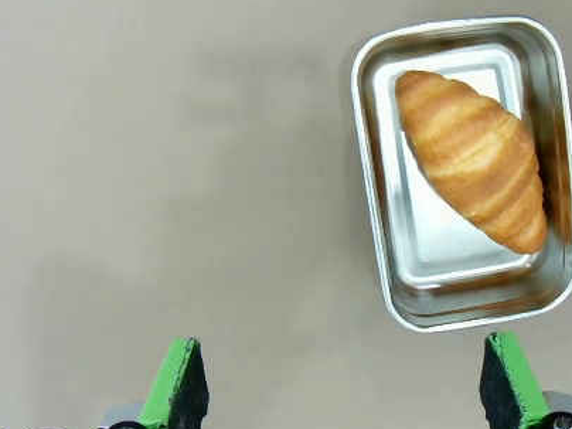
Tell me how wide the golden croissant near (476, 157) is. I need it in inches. 2.7 inches.
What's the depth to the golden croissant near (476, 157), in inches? 11.5 inches.
